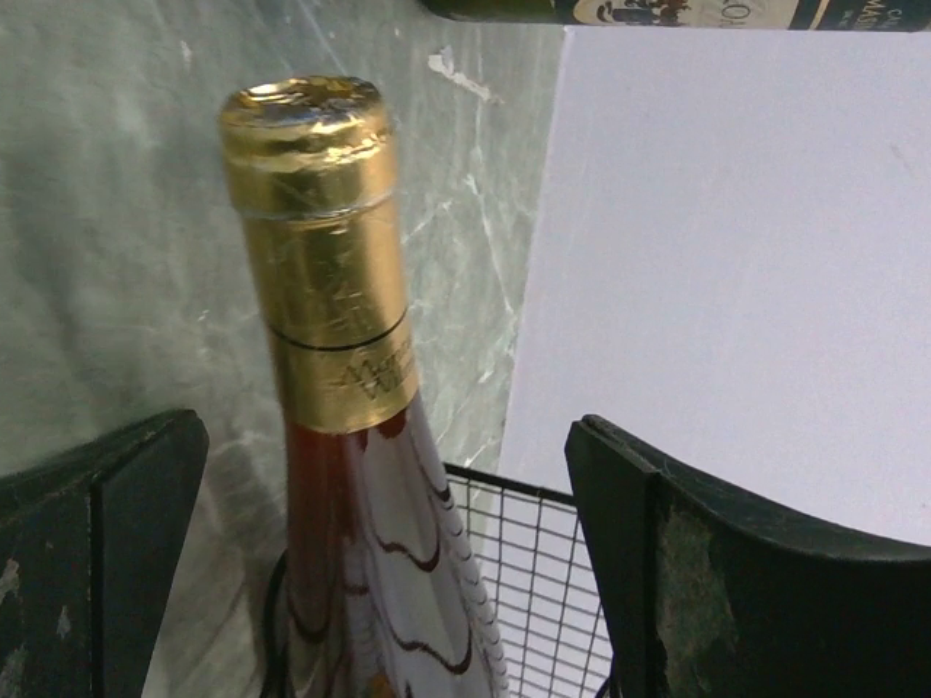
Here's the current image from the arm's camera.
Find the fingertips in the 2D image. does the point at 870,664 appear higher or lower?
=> Lower.
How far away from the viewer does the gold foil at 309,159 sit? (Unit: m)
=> 0.10 metres.
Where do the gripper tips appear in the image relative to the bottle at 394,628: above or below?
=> Above.
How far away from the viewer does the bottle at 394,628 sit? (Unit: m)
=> 0.15 metres.
